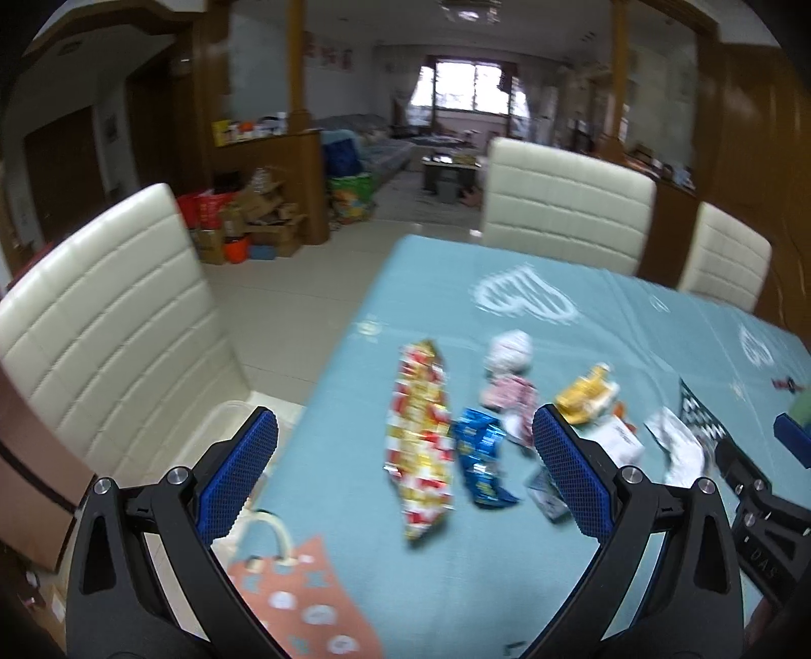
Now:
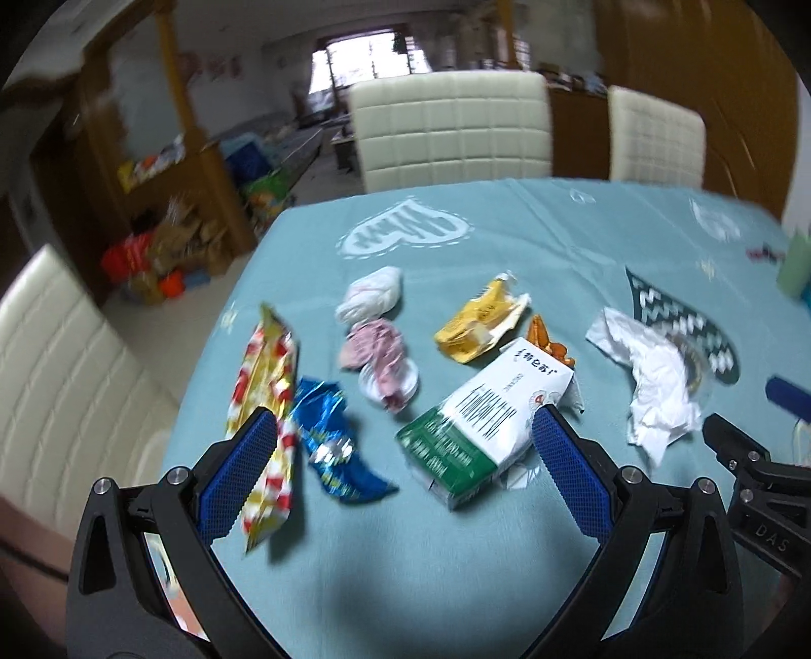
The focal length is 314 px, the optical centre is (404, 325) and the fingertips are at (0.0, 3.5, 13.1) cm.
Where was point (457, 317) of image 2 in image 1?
[570, 388]
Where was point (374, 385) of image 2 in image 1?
[515, 426]
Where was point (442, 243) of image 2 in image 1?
[557, 320]
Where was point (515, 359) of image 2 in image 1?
[613, 430]
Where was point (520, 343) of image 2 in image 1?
[617, 421]
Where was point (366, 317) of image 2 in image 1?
[509, 371]
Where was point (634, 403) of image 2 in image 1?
[667, 475]
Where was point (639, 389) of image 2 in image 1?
[672, 466]
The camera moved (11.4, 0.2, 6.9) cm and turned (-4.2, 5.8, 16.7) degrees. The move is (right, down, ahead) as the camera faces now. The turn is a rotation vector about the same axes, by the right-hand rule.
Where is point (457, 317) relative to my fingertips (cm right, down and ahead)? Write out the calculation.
In image 1: (570, 388)
Lens distortion: too large to triangulate
Depth ≈ 24.1 cm
Right of the camera = (x - centre x) * depth / focal length = (457 - 404) * 24.1 / 314 = 4.1 cm
Down from the camera = (y - centre y) * depth / focal length = (317 - 325) * 24.1 / 314 = -0.6 cm
From the fingertips = (right, down, depth) - fingertips = (4.1, -0.6, 24.1) - (0.0, 3.5, 13.1) = (4.1, -4.1, 11.0) cm
Would the fingertips close on that exact spot? no
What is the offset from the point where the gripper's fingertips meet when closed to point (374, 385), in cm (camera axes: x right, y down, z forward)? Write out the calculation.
In image 1: (515, 426)
Lens distortion: too large to triangulate
Depth ≈ 21.3 cm
Right of the camera = (x - centre x) * depth / focal length = (374 - 404) * 21.3 / 314 = -2.0 cm
Down from the camera = (y - centre y) * depth / focal length = (385 - 325) * 21.3 / 314 = 4.1 cm
From the fingertips = (right, down, depth) - fingertips = (-2.0, 4.1, 21.3) - (0.0, 3.5, 13.1) = (-2.0, 0.6, 8.2) cm
Would the fingertips close on that exact spot? no
